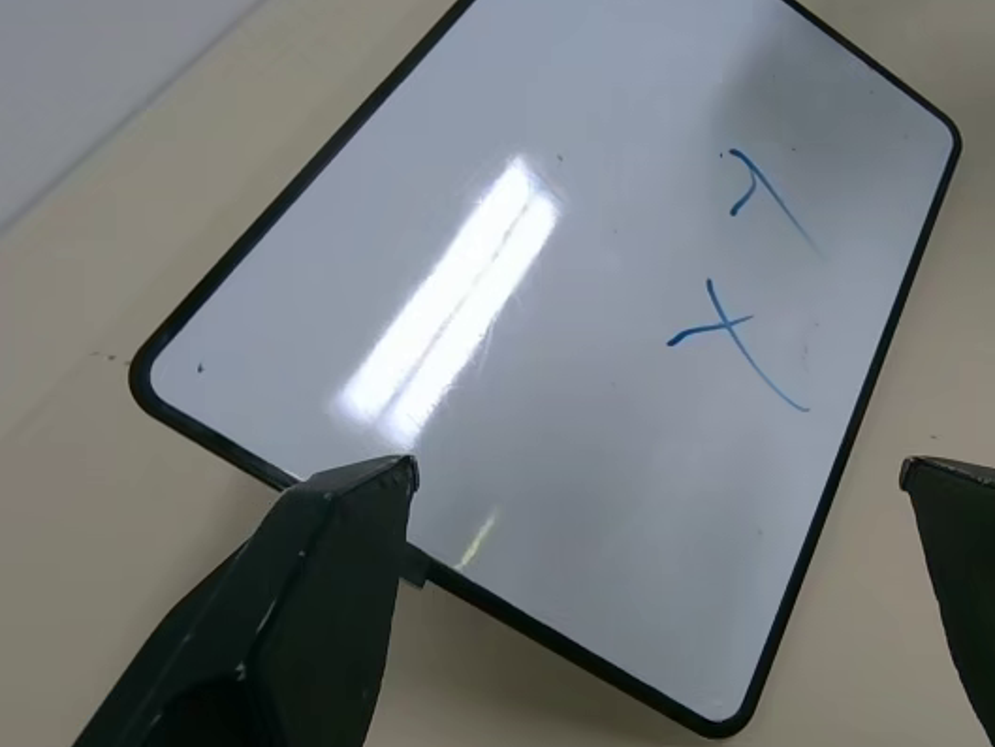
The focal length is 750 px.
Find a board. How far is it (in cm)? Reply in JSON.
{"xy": [595, 264], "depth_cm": 23.3}
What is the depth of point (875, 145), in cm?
29.6
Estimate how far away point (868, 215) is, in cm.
28.4
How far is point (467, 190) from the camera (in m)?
0.222
